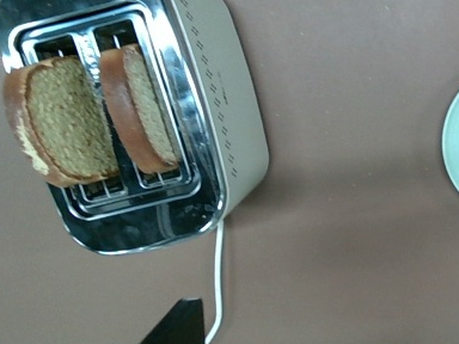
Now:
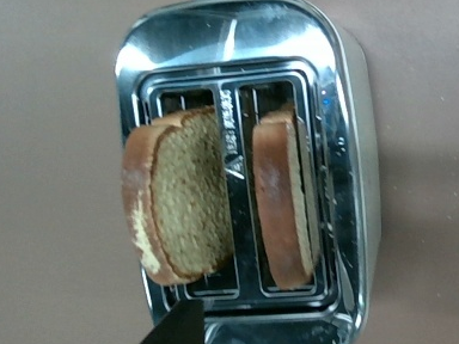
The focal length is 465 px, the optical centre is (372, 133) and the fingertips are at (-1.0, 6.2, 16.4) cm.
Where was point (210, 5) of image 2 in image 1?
out of view
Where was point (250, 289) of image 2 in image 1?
[133, 186]
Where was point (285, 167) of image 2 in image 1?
[123, 77]
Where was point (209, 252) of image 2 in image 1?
[97, 163]
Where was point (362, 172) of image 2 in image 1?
[204, 82]
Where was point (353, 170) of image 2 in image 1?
[190, 79]
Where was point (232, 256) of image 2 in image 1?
[117, 164]
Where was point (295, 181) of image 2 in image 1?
[139, 90]
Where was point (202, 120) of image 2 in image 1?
[74, 63]
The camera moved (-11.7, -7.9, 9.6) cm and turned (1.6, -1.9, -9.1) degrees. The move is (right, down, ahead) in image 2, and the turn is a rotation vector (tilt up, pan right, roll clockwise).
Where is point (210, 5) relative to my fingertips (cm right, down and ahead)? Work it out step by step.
Same point in image 1: out of view, so can't triangulate
Estimated depth ~ 28.5 cm
Right of the camera = (x - centre x) * depth / focal length = (210 - 372) * 28.5 / 465 = -9.9 cm
Down from the camera = (y - centre y) * depth / focal length = (5 - 133) * 28.5 / 465 = -7.8 cm
From the fingertips = (right, down, depth) - fingertips = (-9.9, -7.8, 28.5) - (-1.0, 6.2, 16.4) = (-8.9, -14.0, 12.1) cm
If I closed now, would that point be between the fingertips? no
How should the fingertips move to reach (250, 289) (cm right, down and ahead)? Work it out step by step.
Same point in image 1: (133, 186)
Lens distortion: small
Without the rotation = (133, 186) rotated by (-1.6, 1.9, 9.1) degrees = (145, 161)
Disparity in y = 161 - 289 = -128 px
Pixels from centre = 161 - 133 = 28 px
Depth = (focal length * move down - pixels from centre * move ahead) / disparity = (465 * (-7.9) - 28 * 9.6) / (-128) = (-3673.5 - 268.8) / (-128) = -3942.3 / (-128) = 30.8 cm
Right of the camera ~ -8.1 cm
Down from the camera ~ 10.5 cm
From the fingertips = (right, down, depth) - fingertips = (-8.1, 10.5, 30.8) - (-1.0, 6.2, 16.4) = (-7.1, 4.3, 14.4) cm
If I closed now, would that point be between the fingertips? no
